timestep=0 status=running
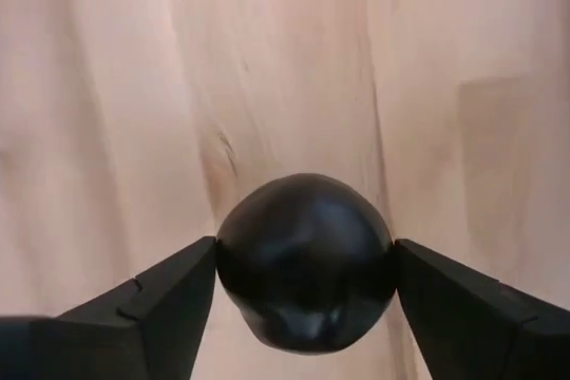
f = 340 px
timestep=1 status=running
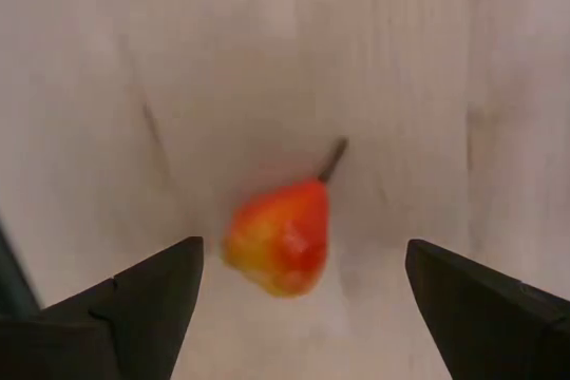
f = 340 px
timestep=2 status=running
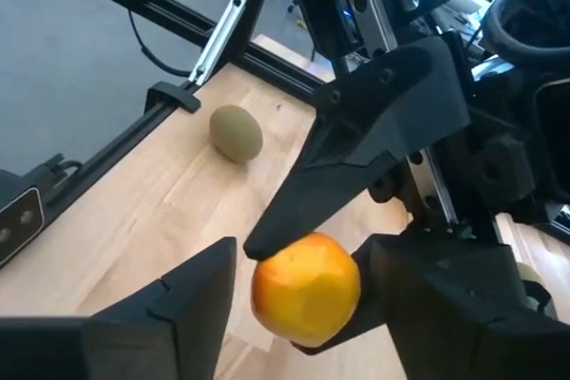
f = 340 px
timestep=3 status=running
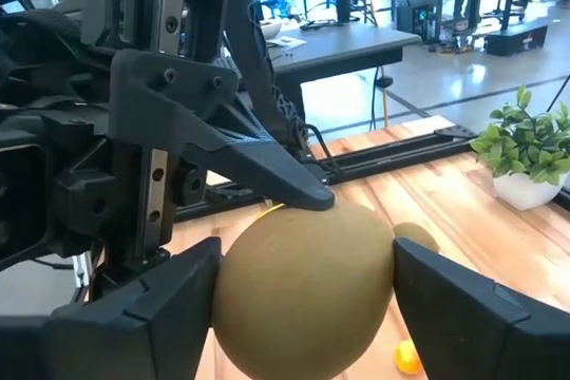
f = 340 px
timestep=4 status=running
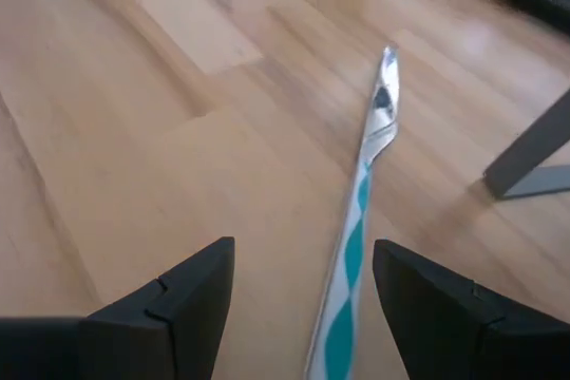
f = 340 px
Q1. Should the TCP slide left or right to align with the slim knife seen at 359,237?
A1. Right.

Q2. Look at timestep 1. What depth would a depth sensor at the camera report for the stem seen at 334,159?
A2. ~4.1 inches.

